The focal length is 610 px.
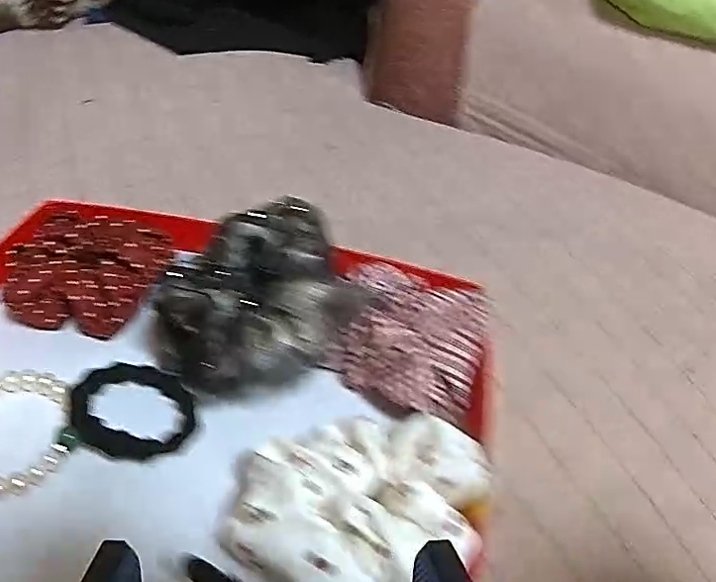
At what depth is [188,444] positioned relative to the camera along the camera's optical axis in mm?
242

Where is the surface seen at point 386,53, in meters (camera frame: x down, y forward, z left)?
(-0.257, 0.624, -0.036)

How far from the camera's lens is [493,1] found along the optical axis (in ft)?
1.851

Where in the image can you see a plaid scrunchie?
[417, 344]

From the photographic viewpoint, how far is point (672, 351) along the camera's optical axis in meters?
0.363

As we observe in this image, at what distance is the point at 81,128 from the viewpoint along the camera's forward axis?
481 millimetres

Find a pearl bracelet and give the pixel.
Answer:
[1,433]

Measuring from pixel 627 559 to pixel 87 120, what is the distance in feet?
1.709

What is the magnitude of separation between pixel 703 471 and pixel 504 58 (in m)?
0.438

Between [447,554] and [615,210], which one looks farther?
[615,210]

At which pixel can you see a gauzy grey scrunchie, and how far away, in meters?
[248, 309], 0.249 meters

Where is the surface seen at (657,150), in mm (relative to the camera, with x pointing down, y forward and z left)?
(-155, 573, -312)

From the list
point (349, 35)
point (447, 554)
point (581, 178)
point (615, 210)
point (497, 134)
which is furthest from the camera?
point (349, 35)

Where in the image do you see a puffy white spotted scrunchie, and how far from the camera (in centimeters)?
(363, 497), 20.8 centimeters

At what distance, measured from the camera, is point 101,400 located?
252 millimetres

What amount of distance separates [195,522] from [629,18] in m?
0.605

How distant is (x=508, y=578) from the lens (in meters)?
0.225

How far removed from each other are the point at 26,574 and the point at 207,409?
0.108 meters

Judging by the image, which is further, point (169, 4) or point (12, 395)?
point (169, 4)

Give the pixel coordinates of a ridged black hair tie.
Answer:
[136,414]

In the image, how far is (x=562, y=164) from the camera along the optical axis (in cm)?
56.2

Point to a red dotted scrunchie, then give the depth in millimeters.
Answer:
(79,274), 276 millimeters

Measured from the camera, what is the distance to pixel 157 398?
259 millimetres
